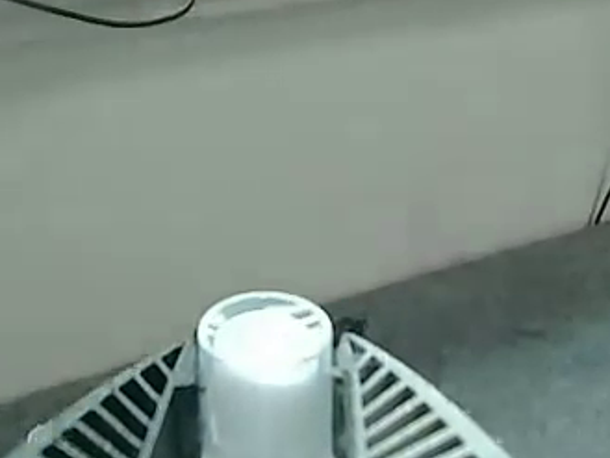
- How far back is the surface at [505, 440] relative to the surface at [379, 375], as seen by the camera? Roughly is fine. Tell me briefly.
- My estimate is 395 millimeters.
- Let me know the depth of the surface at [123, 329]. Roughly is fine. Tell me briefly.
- Somewhere near 546 millimeters.
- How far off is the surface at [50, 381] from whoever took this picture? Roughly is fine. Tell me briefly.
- Around 533 millimeters.
